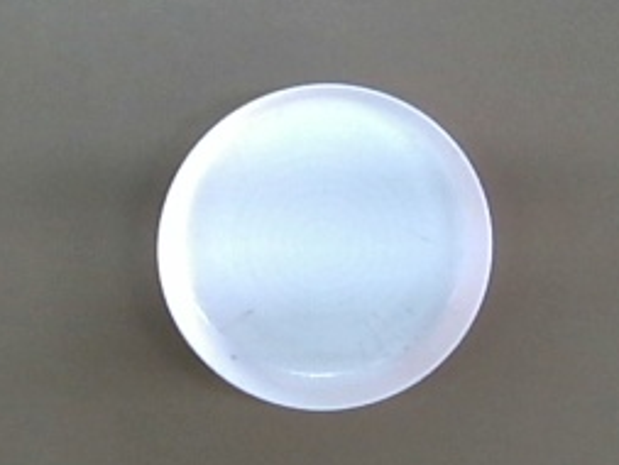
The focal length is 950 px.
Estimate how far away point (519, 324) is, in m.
0.55
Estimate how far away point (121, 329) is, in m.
0.54
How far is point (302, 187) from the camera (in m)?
0.53
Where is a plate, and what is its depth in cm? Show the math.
Position in the image: (326, 226)
Edge pixels: (207, 364), (441, 131)
Size in the image = sqrt((441 - 207)^2 + (364 - 131)^2) = 330 px
True size ≈ 18.4 cm
Distance from the camera = focal length * true size / size in the image = 950 * 18.4 / 330 = 53.0 cm
